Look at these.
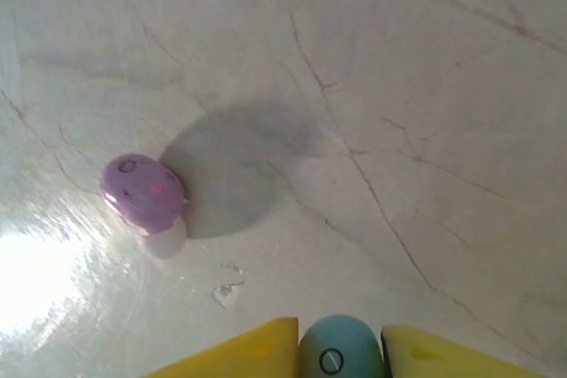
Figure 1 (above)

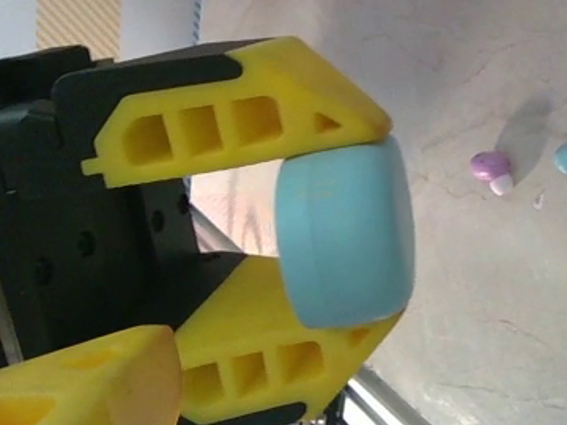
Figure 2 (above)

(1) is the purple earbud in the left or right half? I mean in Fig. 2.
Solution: right
